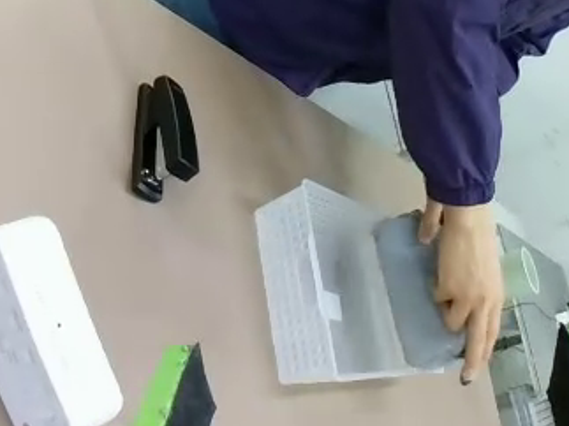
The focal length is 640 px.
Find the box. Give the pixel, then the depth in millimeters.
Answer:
[37,330], 344 millimeters

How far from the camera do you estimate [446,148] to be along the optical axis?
61.1cm

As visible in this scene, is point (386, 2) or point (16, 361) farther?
point (386, 2)

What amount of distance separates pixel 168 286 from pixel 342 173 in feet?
1.422

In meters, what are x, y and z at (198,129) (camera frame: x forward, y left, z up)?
(0.663, 0.091, 0.087)

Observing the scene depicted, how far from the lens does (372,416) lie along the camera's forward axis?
2.537 ft

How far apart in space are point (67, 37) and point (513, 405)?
2.063 metres

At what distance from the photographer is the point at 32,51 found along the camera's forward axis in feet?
1.626

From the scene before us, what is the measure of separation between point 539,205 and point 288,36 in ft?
9.822

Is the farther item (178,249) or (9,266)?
(178,249)

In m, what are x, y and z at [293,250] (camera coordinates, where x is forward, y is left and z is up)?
(0.659, -0.009, -0.039)

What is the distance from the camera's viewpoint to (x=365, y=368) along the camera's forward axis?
758 mm

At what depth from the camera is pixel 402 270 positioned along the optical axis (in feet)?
2.535

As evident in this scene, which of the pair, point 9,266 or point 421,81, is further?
point 421,81

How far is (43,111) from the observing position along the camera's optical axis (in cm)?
49.1

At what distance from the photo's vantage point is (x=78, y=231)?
1.599 ft

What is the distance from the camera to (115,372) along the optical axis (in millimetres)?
473

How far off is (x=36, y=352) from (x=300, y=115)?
59.3 cm
